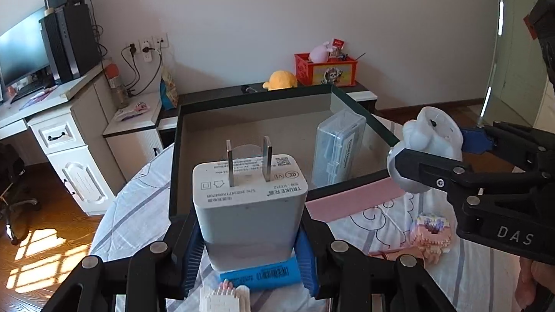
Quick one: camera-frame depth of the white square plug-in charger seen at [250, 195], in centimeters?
Its depth is about 8 centimeters.
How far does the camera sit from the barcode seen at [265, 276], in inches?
Roughly 7 inches.
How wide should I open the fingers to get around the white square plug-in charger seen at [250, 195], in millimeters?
Roughly 37 millimeters.
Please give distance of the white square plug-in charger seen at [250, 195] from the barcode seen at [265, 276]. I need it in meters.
That's roughly 0.15 meters.
